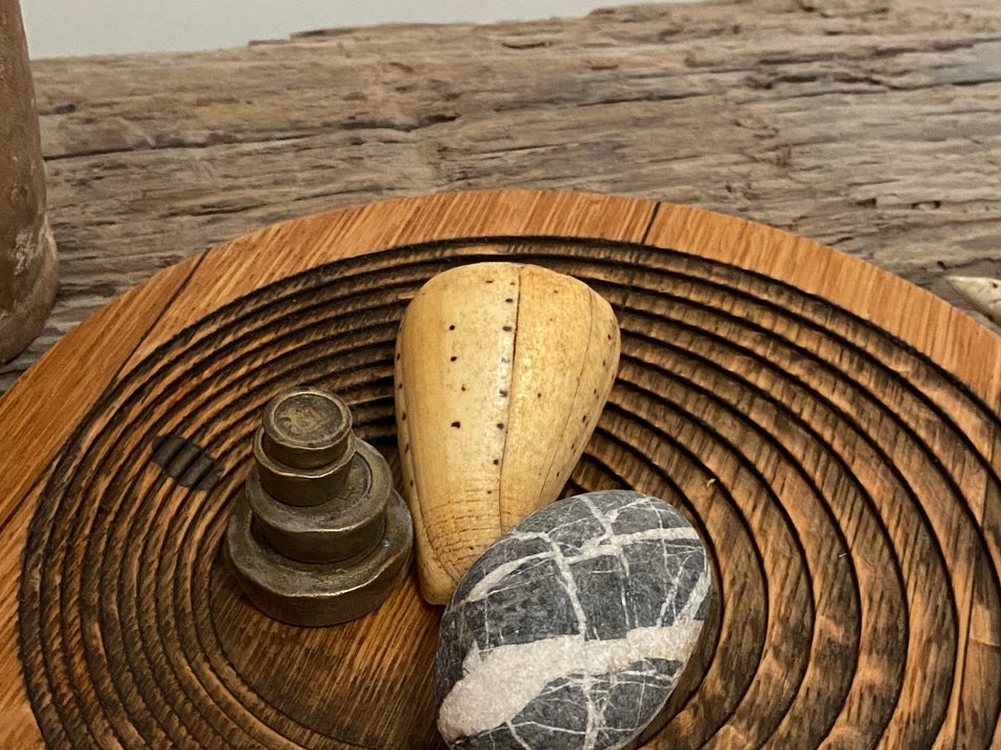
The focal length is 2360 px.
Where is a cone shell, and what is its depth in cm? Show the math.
Pixel: (494, 404)
Edge pixels: (428, 599), (538, 266)
Span in the image = √((538 - 428)² + (599 - 266)²) = 351 px
Actual span ≈ 6.6 cm
Distance from the camera = focal length · actual span / span in the image = 2360 · 6.6 / 351 = 44.4 cm
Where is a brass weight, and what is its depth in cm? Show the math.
Pixel: (317, 515)
Edge pixels: (303, 388), (327, 623)
Span in the image = √((327 - 303)² + (623 - 388)²) = 236 px
Actual span ≈ 4.3 cm
Distance from the camera = focal length · actual span / span in the image = 2360 · 4.3 / 236 = 43.0 cm
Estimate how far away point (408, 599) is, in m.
0.449
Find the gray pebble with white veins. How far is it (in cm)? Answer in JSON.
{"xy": [568, 635], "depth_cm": 39.9}
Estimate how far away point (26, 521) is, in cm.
43.2
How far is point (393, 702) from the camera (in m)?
0.429
